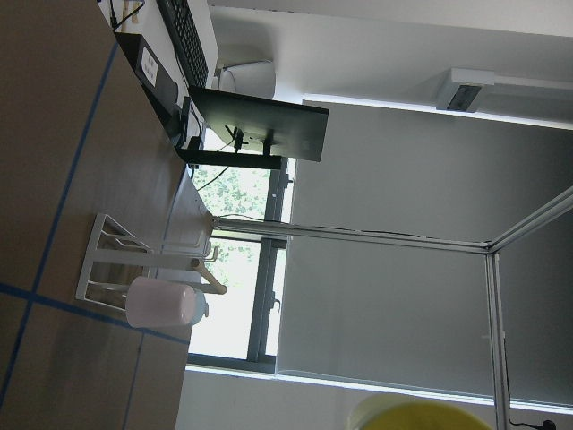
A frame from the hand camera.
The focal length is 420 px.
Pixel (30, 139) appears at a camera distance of 48.0 cm.
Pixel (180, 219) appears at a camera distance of 106.2 cm.
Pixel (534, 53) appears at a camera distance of 218.3 cm.
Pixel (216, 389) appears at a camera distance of 225.6 cm.
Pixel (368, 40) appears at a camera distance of 224.1 cm.
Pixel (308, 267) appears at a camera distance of 250.4 cm.
